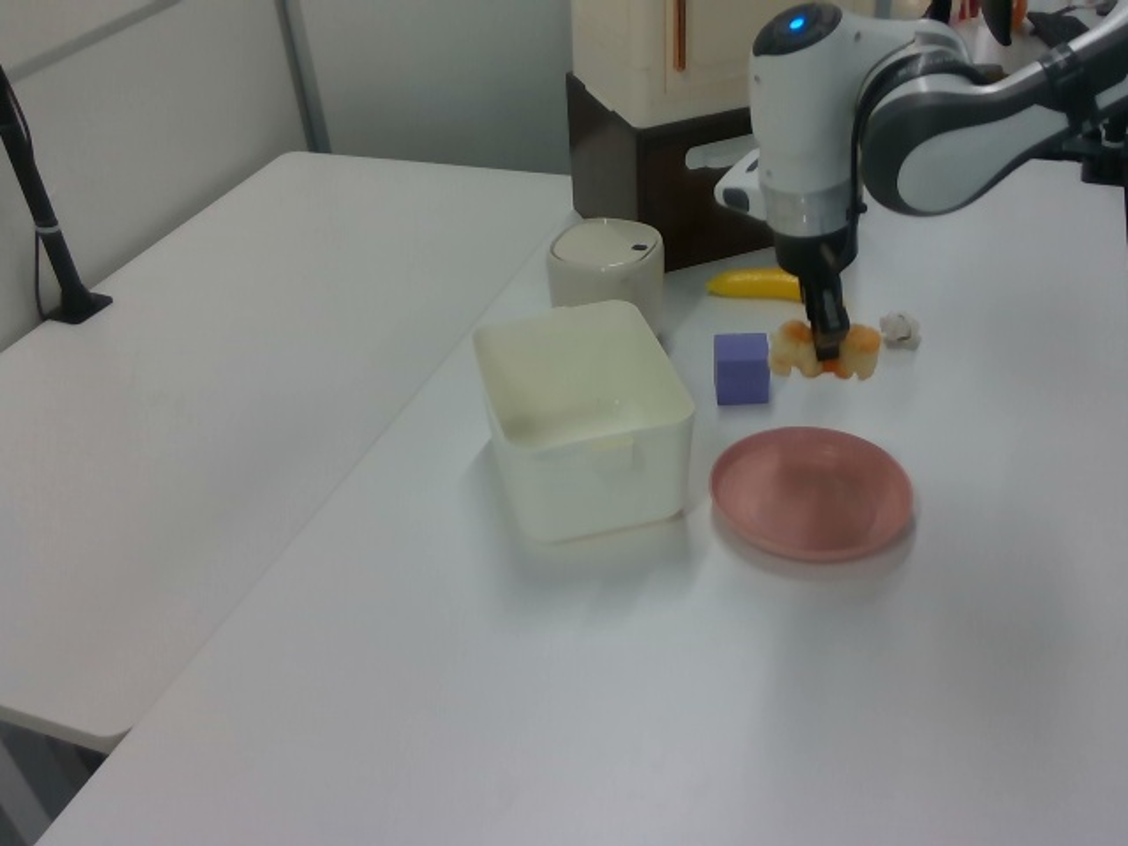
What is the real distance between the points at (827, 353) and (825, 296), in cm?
9.2
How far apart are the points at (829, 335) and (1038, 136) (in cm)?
27.5
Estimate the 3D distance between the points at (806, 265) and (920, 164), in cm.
19.8
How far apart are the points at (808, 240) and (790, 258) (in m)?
0.026
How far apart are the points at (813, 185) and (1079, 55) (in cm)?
22.2
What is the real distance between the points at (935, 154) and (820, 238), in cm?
19.9
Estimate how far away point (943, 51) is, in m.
0.829
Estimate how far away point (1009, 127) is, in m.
0.772
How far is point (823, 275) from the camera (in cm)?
97.7
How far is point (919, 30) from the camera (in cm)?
85.0
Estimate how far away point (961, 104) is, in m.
0.773
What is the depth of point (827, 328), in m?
0.990
